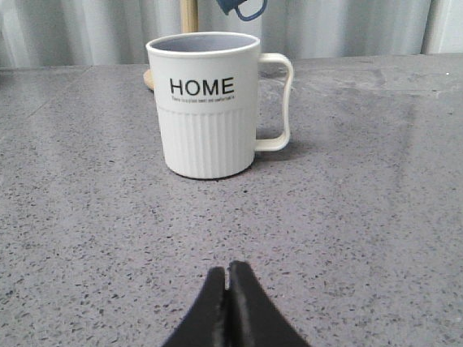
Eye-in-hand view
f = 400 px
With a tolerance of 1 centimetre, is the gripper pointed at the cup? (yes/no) No
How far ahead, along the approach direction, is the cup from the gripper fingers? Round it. Around 18 centimetres
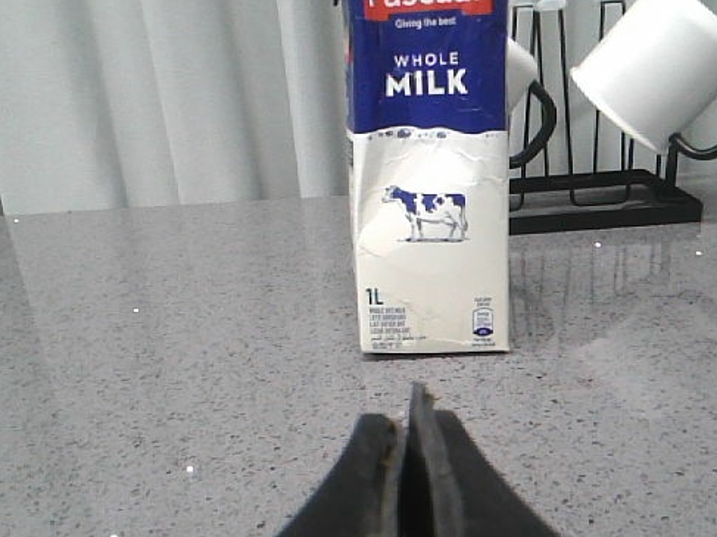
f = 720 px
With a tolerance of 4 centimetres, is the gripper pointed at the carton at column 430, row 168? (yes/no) Yes
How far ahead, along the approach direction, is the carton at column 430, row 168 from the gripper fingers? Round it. Around 23 centimetres
